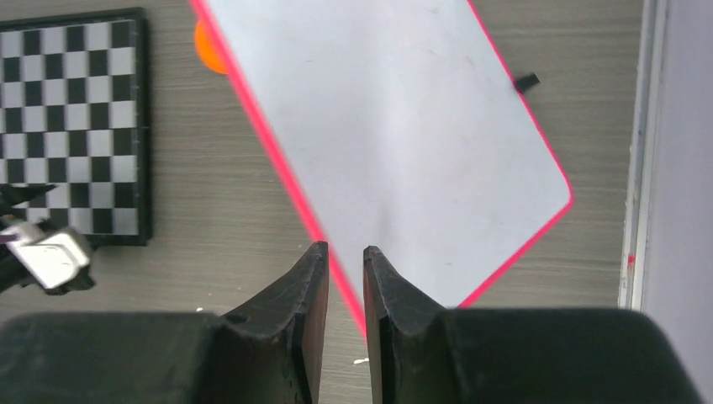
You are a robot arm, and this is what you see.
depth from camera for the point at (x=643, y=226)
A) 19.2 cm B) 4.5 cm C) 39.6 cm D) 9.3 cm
C
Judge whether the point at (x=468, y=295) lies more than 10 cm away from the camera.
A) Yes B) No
A
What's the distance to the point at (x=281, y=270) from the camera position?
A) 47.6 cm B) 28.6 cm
A
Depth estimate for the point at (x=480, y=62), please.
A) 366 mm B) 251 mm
A
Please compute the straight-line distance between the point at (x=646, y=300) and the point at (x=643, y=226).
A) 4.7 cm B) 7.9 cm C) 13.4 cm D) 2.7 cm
B
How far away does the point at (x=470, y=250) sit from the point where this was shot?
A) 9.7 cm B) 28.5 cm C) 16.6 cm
B
